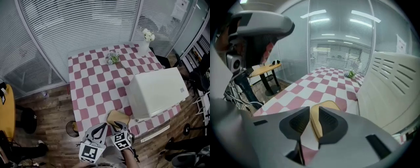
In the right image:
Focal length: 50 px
The spot at (295, 41) sits 32 inches from the camera.
Of the spot at (353, 61) and the spot at (298, 94), the one nearer the lens is the spot at (298, 94).
The camera sees the spot at (277, 87) at a depth of 53 inches.
Ranking the spot at (347, 94) and the spot at (291, 40) by depth, the farther comes out as the spot at (291, 40).
